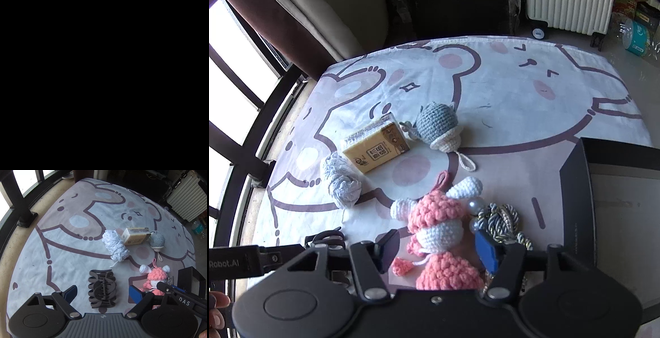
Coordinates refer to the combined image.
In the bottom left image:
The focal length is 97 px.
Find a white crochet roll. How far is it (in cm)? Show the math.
Position in the image: (116, 247)
Endpoints: (110, 229), (120, 261)
Apparent size = √((120 − 110)² + (261 − 229)²) = 34 px
Real size ≈ 8.2 cm
Distance = focal length × real size / apparent size = 97 × 8.2 / 34 = 23.4 cm
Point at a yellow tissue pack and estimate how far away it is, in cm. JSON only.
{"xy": [136, 236], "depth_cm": 22.5}
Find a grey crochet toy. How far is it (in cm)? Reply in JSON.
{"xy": [157, 240], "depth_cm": 24.8}
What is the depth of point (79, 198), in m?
0.29
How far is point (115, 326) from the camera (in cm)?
5.0
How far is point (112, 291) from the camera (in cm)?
19.8
